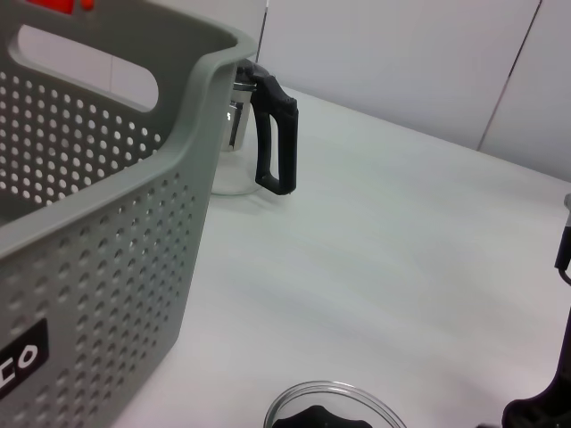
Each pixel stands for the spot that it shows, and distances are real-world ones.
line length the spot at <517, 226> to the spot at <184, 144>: 503 millimeters.
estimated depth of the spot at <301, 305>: 408 millimeters.
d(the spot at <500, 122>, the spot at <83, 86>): 654 millimeters.
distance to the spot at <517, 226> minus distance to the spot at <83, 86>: 276 millimeters.
